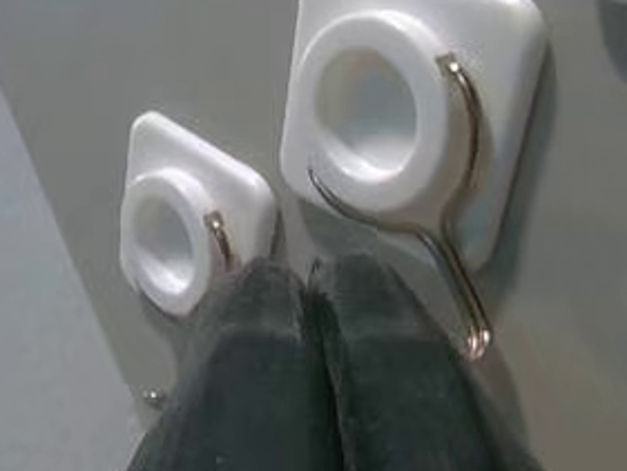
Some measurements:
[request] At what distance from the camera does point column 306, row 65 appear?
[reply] 0.138 m
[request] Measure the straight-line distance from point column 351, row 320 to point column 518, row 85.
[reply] 0.050 m
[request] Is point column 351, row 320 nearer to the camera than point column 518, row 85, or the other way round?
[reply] Point column 351, row 320
